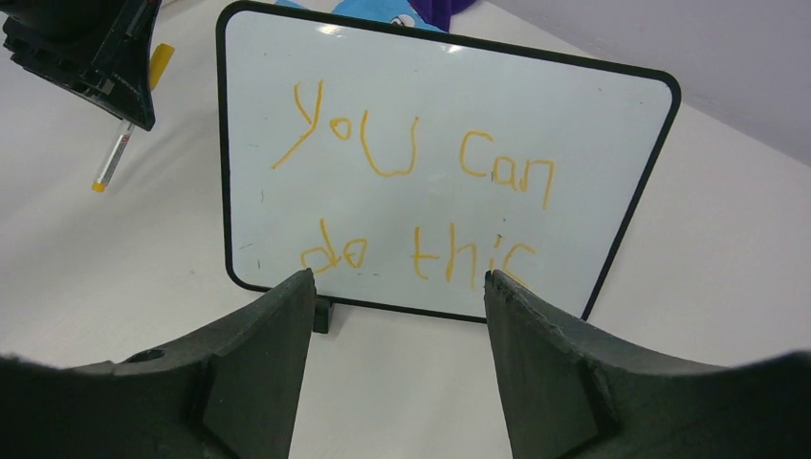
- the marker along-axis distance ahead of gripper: 18 centimetres.
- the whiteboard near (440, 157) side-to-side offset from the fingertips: Right by 3 centimetres.
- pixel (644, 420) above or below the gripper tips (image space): Below.
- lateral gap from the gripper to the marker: Left by 26 centimetres.
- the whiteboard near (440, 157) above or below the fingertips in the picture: Above.
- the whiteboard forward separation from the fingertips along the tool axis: 14 centimetres.
